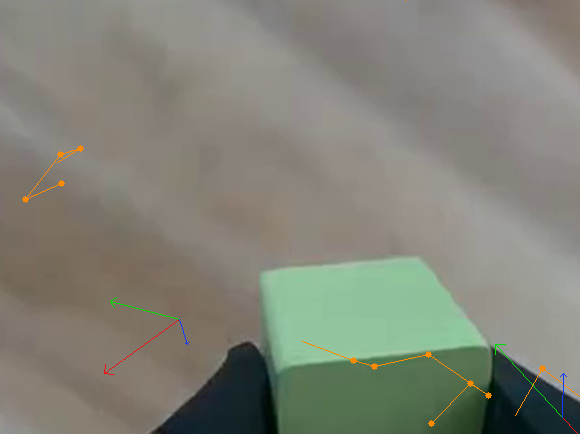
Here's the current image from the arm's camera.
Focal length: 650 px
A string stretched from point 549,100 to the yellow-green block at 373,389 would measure 13cm.
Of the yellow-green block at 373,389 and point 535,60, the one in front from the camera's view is the yellow-green block at 373,389.
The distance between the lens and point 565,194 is 19cm.
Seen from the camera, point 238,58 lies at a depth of 17cm.
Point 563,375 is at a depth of 20cm.
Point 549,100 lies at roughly 19cm from the camera.
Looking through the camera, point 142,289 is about 17cm away.
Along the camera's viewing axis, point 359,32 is 17cm out.
